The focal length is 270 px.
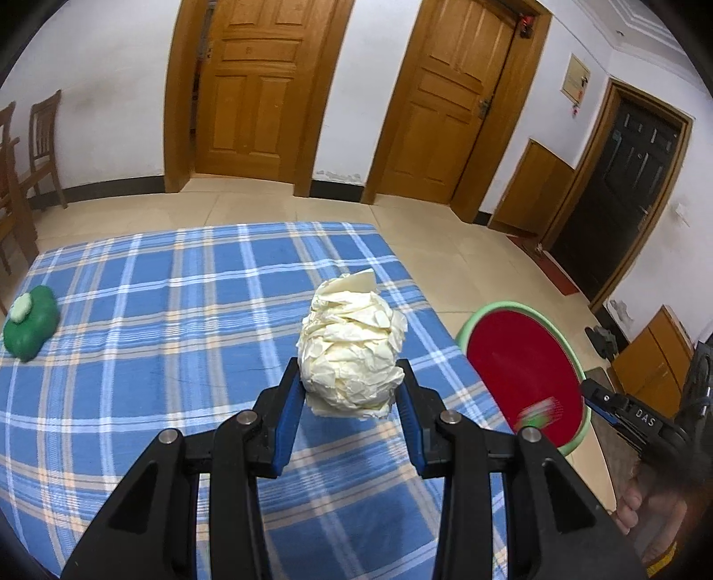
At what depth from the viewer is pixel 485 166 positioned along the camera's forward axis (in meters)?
1.788

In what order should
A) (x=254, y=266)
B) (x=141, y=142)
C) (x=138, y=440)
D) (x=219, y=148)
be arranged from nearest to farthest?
(x=138, y=440) → (x=254, y=266) → (x=141, y=142) → (x=219, y=148)

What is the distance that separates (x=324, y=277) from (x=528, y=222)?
2579mm

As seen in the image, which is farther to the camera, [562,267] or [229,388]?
[562,267]

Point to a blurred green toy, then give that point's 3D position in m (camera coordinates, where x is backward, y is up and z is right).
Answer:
[537,411], at (-0.369, -0.203, 0.323)

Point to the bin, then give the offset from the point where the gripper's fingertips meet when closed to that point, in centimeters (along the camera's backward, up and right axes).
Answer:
(571, 357), offset (-20.0, -6.6, 35.2)

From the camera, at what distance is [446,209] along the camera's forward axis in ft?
7.083

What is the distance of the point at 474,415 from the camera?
21.4 cm

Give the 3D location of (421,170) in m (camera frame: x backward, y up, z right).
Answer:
(-1.939, 0.976, 0.531)

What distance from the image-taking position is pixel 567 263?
2.058 metres

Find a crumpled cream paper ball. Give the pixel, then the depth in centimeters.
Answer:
[350,353], 9.4 centimeters

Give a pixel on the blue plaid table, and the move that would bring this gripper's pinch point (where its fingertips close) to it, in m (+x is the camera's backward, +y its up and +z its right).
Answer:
[156, 357], offset (-0.053, -0.018, -0.166)

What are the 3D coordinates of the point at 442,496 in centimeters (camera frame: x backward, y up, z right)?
(-15.6, -14.9, 6.6)

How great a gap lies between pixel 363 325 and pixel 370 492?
0.445 ft

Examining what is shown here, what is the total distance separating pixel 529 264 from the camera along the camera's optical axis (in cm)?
187.6

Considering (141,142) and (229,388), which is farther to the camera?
(141,142)

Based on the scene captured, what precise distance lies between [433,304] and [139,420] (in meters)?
1.197

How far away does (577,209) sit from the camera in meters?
1.889

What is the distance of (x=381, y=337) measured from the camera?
0.324 feet

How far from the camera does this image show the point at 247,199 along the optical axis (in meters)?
1.521

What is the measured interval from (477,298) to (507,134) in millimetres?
1309
